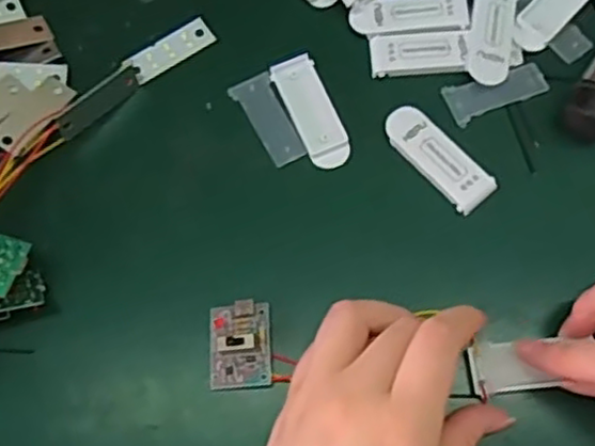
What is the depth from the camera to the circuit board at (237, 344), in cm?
30.7
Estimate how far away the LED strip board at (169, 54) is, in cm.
36.1
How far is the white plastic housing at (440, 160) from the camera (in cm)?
33.7
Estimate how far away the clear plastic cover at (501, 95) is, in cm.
34.9
